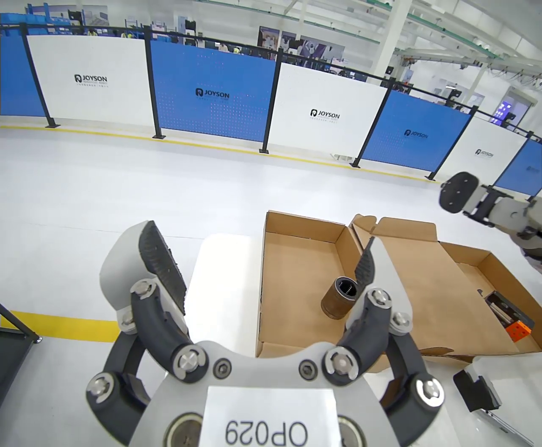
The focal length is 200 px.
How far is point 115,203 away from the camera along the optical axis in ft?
4.87

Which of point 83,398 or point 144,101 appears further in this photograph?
point 144,101

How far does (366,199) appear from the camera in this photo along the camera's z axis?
226.8 centimetres

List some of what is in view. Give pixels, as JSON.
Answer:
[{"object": "black-and-orange block", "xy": [510, 321]}]

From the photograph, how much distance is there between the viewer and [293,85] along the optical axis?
2.31m

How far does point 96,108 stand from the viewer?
225.9 centimetres

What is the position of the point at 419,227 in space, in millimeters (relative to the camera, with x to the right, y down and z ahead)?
(424, 3, 532)

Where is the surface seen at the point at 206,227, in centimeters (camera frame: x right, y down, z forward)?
(-41.5, 0.5, 149.2)

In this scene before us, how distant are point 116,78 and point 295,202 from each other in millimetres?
2396

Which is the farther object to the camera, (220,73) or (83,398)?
(220,73)

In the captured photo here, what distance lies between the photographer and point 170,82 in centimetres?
218.4

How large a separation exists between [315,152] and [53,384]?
3.23 m

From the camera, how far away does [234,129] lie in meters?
2.57

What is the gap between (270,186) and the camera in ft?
6.82

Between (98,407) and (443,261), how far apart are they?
0.66 meters

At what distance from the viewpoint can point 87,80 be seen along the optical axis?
206.9 centimetres

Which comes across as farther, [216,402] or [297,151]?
[297,151]

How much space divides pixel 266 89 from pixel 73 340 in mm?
2721
